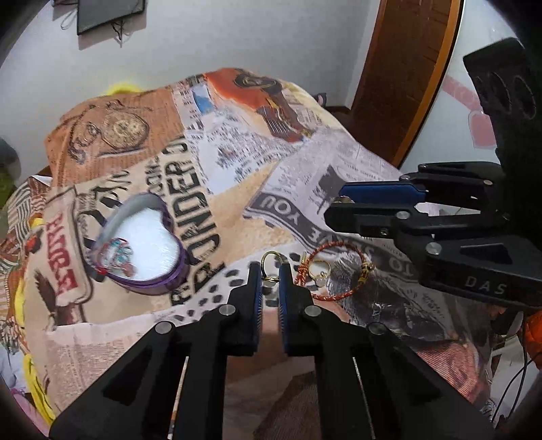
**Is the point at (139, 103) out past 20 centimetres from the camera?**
yes

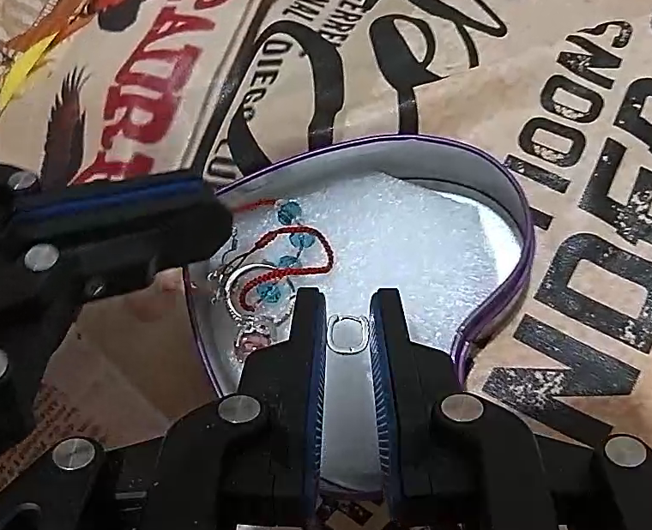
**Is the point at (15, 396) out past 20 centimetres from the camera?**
no

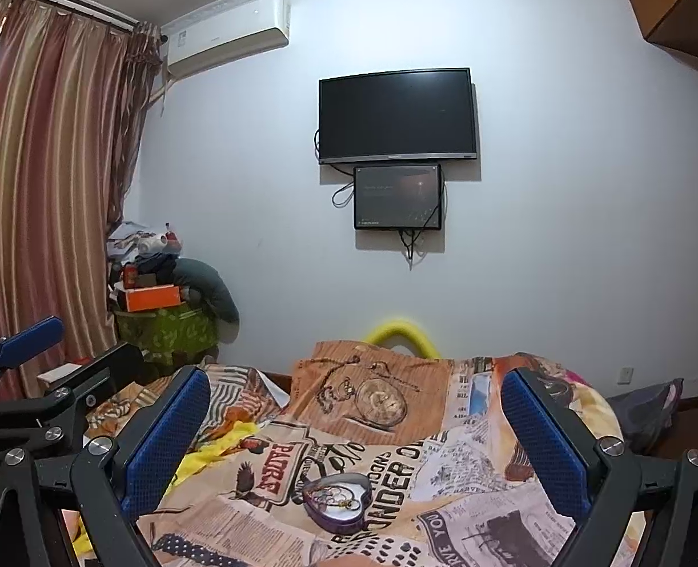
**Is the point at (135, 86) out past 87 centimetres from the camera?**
yes

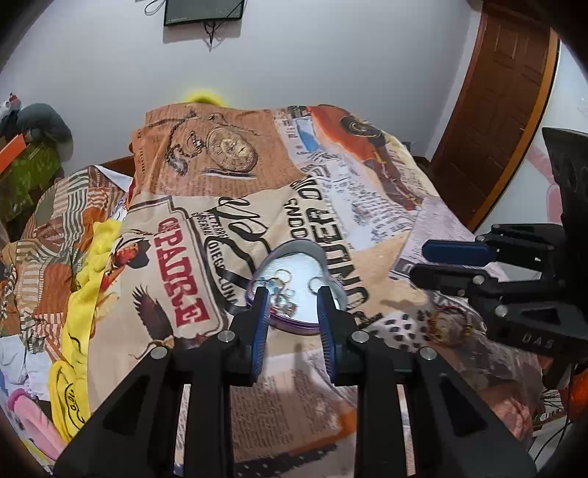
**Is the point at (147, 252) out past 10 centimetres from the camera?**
yes

